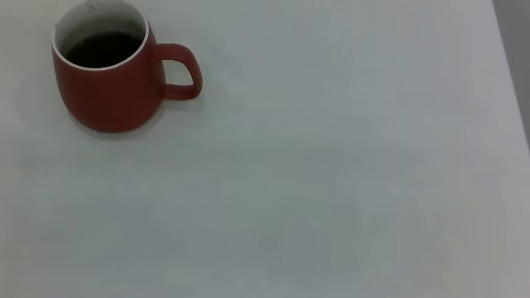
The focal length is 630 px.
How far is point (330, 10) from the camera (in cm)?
64.3
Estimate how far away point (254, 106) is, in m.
0.589
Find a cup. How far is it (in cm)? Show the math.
Location: (108, 90)
Opposite edges: (88, 0), (149, 119)
Size in pixels = √((149 − 88)² + (119 − 0)²) = 134 px
True size ≈ 11.5 cm
Distance = focal length × true size ÷ size in pixels = 630 × 11.5 ÷ 134 = 54.1 cm
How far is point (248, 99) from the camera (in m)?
0.592
